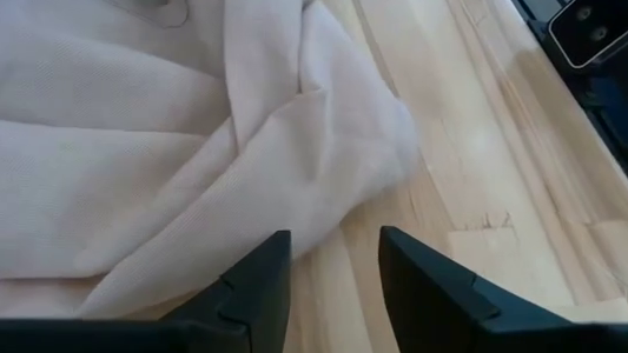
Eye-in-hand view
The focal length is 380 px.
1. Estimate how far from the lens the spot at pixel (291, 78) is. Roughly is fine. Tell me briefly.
The camera sees the spot at pixel (291, 78) at a depth of 0.12 metres.
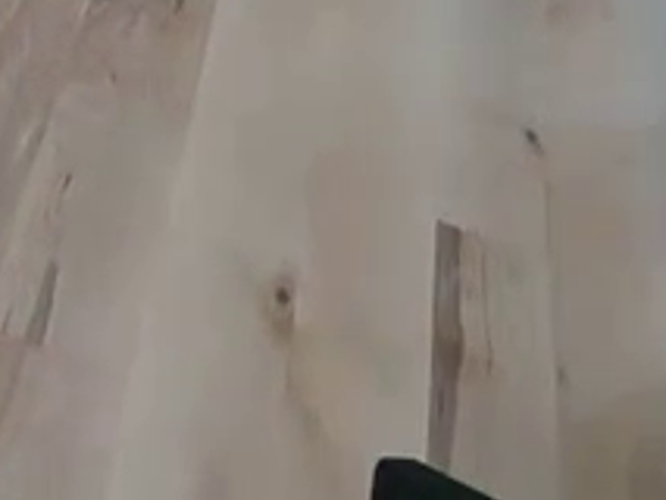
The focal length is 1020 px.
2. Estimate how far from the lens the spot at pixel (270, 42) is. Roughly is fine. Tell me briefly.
The camera sees the spot at pixel (270, 42) at a depth of 0.38 metres.
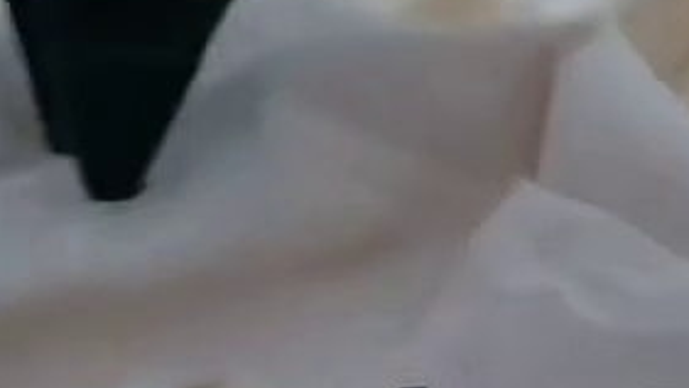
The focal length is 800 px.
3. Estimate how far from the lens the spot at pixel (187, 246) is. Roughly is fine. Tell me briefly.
The camera sees the spot at pixel (187, 246) at a depth of 0.19 metres.
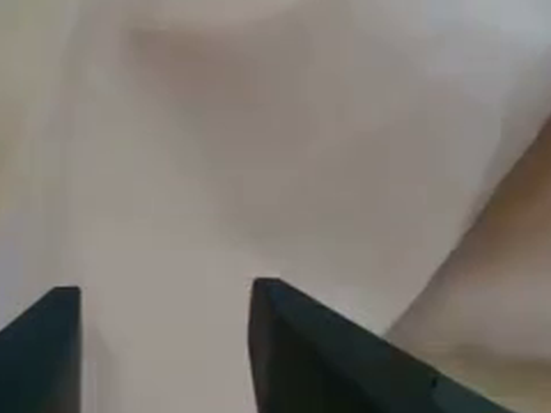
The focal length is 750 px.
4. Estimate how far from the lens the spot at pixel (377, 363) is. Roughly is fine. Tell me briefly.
The camera sees the spot at pixel (377, 363) at a depth of 0.08 metres.
